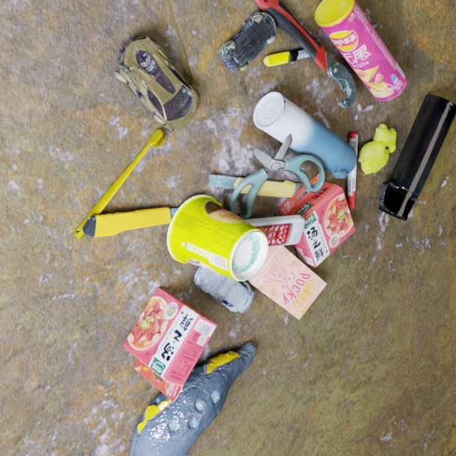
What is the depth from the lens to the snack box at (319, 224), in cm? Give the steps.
Opposite edges: (300, 188), (328, 256)
Actual size across the view ≈ 13.0 cm
Size in pixels = √((328 - 300)² + (256 - 188)²) = 74 px
Focal length ≈ 700 px
Distance = focal length · actual size / size in pixels = 700 · 13.0 / 74 = 123.0 cm
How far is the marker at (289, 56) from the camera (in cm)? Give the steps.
Opposite edges: (263, 62), (307, 52)
Actual size across the view ≈ 7.3 cm
Size in pixels = √((307 - 263)² + (62 - 52)²) = 45 px
Distance = focal length · actual size / size in pixels = 700 · 7.3 / 45 = 113.6 cm
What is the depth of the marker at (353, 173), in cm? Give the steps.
Opposite edges: (353, 131), (351, 209)
Actual size across the view ≈ 14.3 cm
Size in pixels = √((353 - 351)² + (209 - 131)²) = 78 px
Distance = focal length · actual size / size in pixels = 700 · 14.3 / 78 = 128.3 cm
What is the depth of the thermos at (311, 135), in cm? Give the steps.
Opposite edges: (256, 103), (354, 167)
Actual size across the view ≈ 19.3 cm
Size in pixels = √((354 - 256)² + (167 - 103)²) = 117 px
Distance = focal length · actual size / size in pixels = 700 · 19.3 / 117 = 115.5 cm
